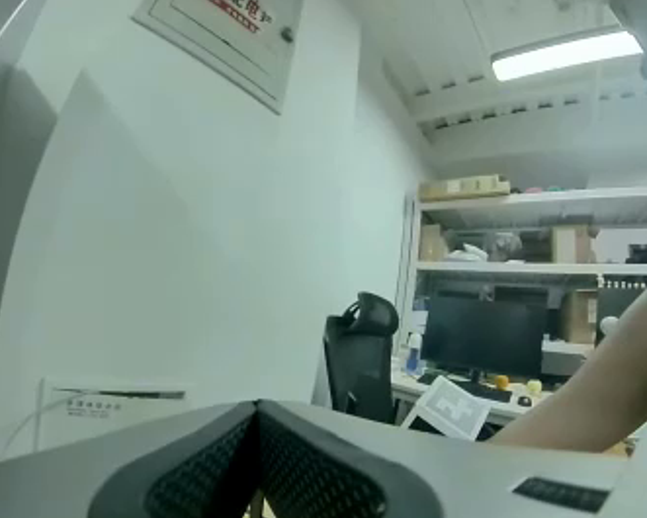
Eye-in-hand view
Looking through the camera, the spot at pixel (350, 378) is about 43.0 inches away.
The z-distance from the camera to the spot at pixel (456, 345) is 60.0 inches.
The camera sees the spot at pixel (102, 118) at a depth of 16.9 inches.
The spot at pixel (266, 110) is at a depth of 30.4 inches.
Seen from the camera, of the spot at pixel (440, 259) and the spot at pixel (73, 114) the further one is the spot at pixel (440, 259).
The depth of the spot at pixel (118, 192) is 18.4 inches.
The segment joining the spot at pixel (118, 192) and the spot at pixel (440, 259) has a length of 75.6 inches.
The Euclidean distance from the spot at pixel (73, 114) to the spot at pixel (266, 110) measures 20.3 inches.
